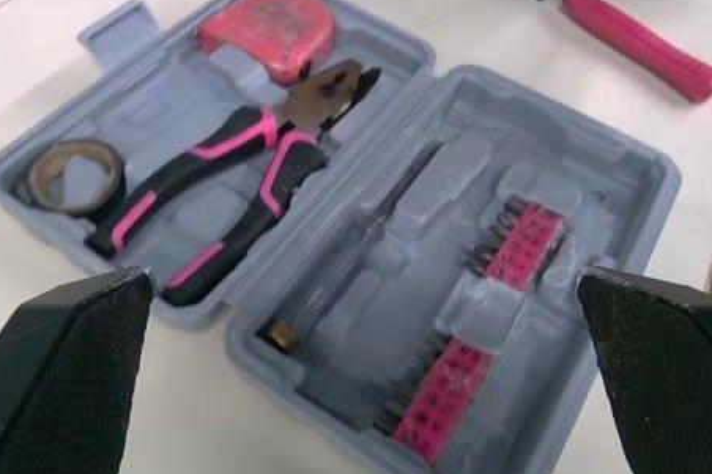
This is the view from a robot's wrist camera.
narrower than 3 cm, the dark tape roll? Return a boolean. False
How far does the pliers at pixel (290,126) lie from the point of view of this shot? Looks like 28.4 cm.
